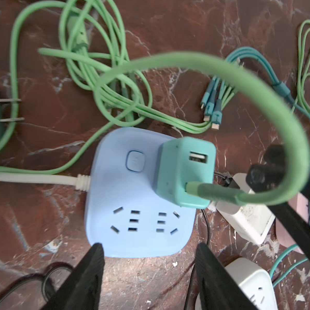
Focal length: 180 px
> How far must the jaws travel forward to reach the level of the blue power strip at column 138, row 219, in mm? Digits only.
43
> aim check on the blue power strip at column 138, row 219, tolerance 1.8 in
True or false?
true
